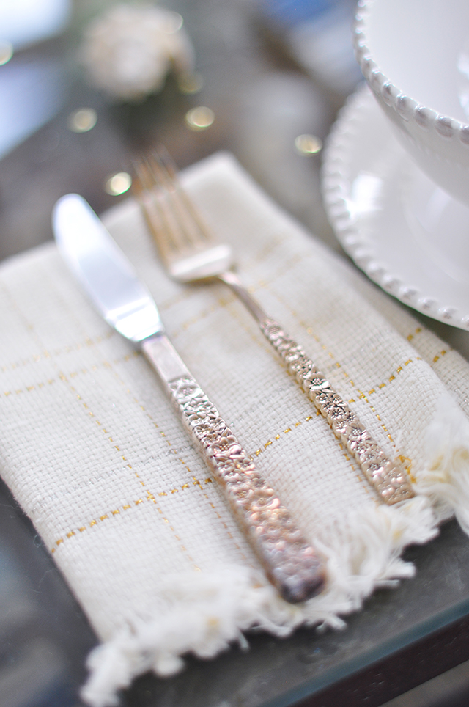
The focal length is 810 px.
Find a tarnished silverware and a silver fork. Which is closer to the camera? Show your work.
Tarnished silverware: at (188, 400), depth ≈ 26.9 cm
Silver fork: at (215, 260), depth ≈ 31.1 cm
Compare the depths: 26.9 < 31.1
Closer to the camera: tarnished silverware
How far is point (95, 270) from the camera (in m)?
0.304
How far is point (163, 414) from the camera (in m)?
0.276
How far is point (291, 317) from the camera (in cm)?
29.5
